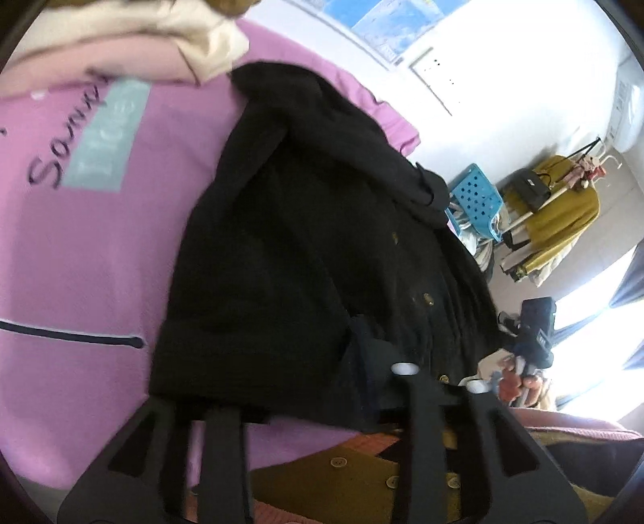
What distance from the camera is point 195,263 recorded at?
5.00 inches

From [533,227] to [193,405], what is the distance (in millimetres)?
1373

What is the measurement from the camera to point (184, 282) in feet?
0.394

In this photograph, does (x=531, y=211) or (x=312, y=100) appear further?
(x=531, y=211)

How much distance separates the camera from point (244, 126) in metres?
0.202

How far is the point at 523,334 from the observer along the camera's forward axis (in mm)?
269

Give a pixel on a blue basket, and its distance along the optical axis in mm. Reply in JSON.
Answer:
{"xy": [476, 201], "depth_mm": 844}

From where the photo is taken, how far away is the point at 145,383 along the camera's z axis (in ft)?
0.282

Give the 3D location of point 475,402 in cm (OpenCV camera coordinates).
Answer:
(5.0, 4.6, 6.0)

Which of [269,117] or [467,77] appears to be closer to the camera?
[269,117]

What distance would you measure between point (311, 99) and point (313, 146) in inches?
2.33

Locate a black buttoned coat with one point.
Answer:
[305,241]

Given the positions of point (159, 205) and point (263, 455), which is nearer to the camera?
point (263, 455)

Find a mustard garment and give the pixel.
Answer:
(564, 217)

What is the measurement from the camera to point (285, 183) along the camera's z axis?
204 millimetres

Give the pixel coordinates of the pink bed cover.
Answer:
[100,241]

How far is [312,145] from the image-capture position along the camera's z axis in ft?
0.754

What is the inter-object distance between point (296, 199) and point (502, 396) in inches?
17.54

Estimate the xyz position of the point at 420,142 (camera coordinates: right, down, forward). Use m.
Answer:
(0.314, -0.376, 0.689)

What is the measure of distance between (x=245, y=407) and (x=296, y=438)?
85 mm

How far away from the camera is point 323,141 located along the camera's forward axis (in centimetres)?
23.2
